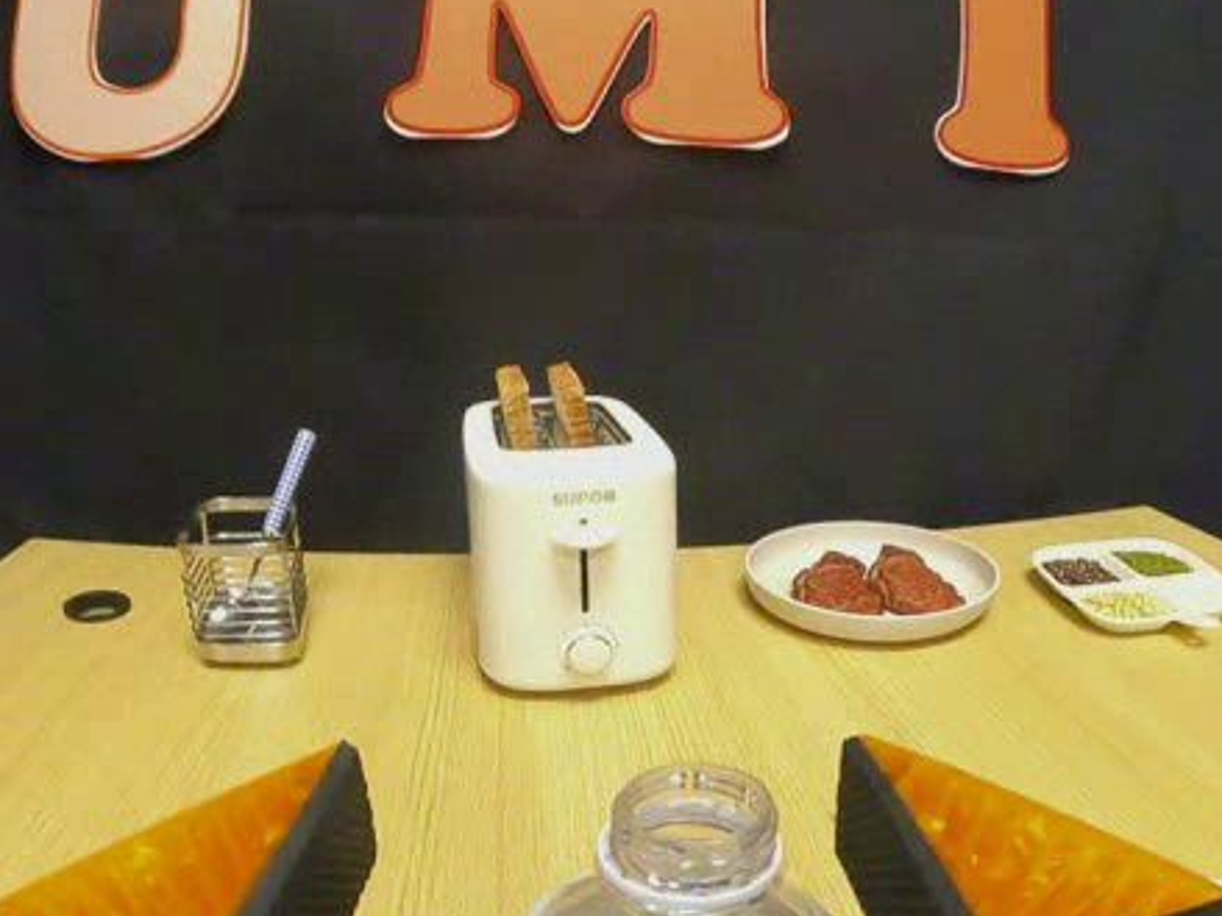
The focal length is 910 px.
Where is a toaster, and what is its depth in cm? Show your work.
Position in the image: (572, 505)
Opposite edges: (468, 549), (674, 538)
Size in the image = √((674 - 468)² + (549 - 538)²) = 206 px
True size ≈ 11.6 cm
Depth = focal length × true size / size in the image = 910 × 11.6 / 206 = 51.2 cm
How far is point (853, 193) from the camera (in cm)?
77.5
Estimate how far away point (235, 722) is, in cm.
45.2
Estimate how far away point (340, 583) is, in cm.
65.4
